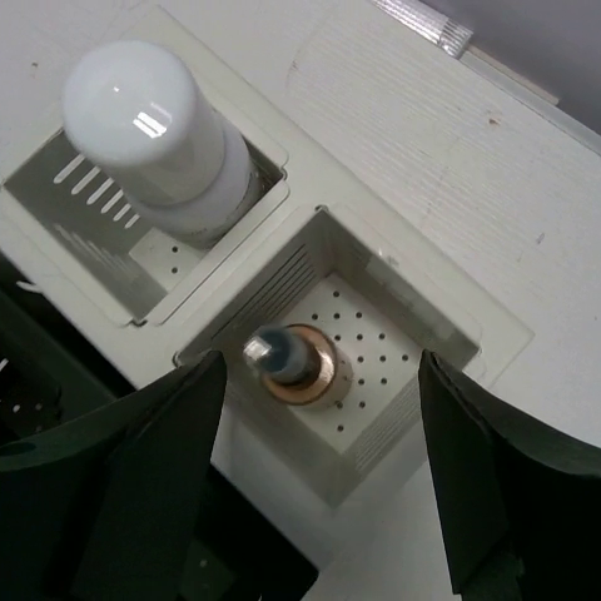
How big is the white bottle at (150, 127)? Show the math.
Actual size ~ 6.3 cm
Edge pixels: (84, 58), (239, 219)
Size in pixels = sqrt((239 - 84)**2 + (219 - 58)**2) = 223 px
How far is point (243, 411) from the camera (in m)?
0.173
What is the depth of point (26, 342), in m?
0.170
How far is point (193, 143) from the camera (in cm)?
12.6
